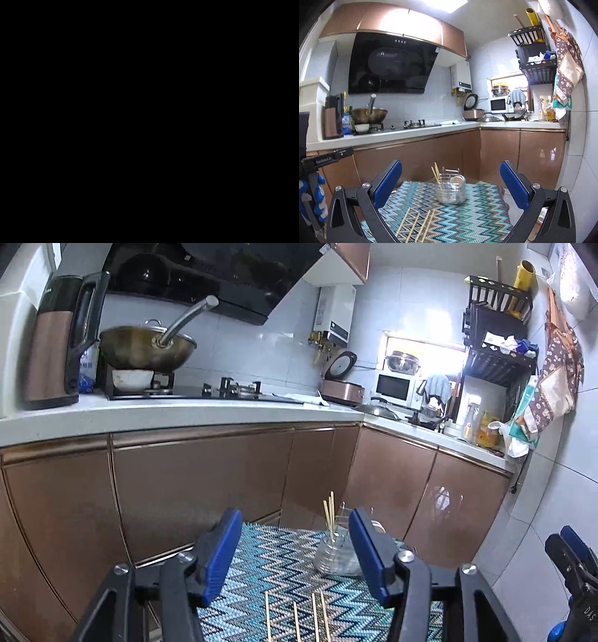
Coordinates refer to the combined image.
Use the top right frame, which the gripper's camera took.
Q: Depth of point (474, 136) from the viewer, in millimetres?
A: 1172 millimetres
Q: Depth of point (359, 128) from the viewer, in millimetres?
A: 566 millimetres
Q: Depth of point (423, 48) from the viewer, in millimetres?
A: 925 millimetres
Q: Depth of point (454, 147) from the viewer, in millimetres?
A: 988 millimetres
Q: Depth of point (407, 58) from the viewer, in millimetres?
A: 888 millimetres
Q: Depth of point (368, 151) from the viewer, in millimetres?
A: 521 millimetres
